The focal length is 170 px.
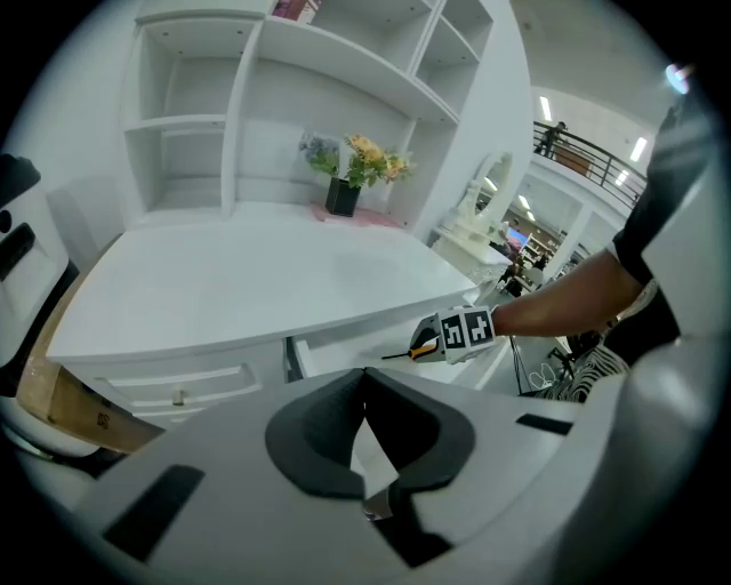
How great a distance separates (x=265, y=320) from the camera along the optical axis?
20.4cm

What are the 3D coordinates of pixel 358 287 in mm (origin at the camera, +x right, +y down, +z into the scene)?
(-8, 0, 323)

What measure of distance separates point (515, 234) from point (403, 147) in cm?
477.7

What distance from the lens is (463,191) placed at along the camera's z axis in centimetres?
107.8

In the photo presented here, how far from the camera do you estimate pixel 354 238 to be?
1.653 feet

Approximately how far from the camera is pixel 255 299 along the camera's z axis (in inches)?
8.78

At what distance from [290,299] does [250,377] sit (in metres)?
0.16

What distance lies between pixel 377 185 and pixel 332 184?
30.2 cm

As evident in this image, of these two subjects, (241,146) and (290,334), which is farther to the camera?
(241,146)

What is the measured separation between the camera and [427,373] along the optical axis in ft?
1.20

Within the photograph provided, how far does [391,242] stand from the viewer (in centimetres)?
57.4

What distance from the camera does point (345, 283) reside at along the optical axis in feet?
1.04

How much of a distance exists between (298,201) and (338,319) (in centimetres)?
59.1

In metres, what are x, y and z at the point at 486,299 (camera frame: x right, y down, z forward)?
(1.992, 0.200, 2.420)

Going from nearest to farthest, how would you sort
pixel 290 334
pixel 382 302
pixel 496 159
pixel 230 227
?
pixel 290 334
pixel 382 302
pixel 230 227
pixel 496 159

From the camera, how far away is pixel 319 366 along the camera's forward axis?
306 mm

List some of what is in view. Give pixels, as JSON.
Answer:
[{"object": "shelves", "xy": [286, 103]}]

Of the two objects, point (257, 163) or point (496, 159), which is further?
point (496, 159)
